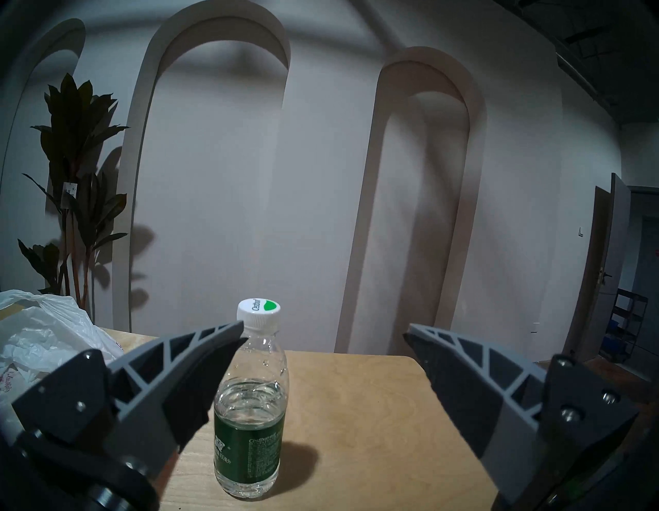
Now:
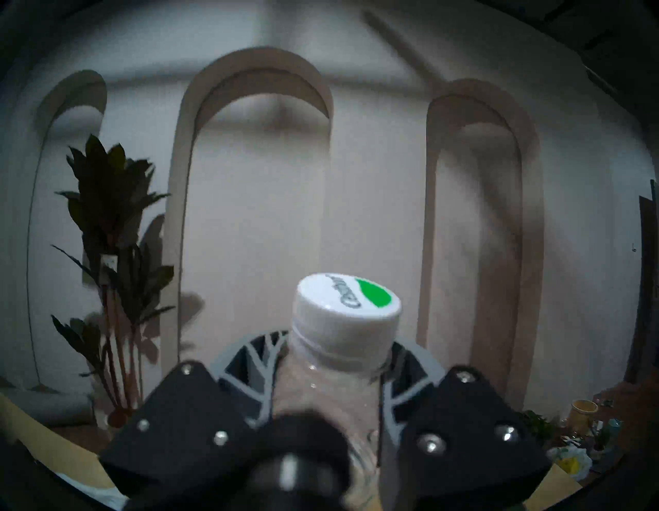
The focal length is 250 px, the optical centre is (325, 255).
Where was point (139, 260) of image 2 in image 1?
[96, 189]
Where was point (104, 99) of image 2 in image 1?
[82, 43]
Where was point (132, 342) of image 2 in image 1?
[87, 267]
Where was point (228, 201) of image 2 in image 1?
[183, 140]
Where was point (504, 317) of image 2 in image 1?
[433, 273]
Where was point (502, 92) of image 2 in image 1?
[459, 65]
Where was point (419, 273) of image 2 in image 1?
[354, 222]
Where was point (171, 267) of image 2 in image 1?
[124, 195]
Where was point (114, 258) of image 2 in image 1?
[75, 185]
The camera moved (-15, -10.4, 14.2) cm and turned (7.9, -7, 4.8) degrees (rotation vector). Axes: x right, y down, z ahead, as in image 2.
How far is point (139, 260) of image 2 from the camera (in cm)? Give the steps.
In image 1: (96, 189)
Lens distortion: too large to triangulate
Depth by eye ≈ 109.1 cm
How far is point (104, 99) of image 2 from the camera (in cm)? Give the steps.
In image 1: (82, 43)
Lens distortion: too large to triangulate
Depth by eye ≈ 131.1 cm
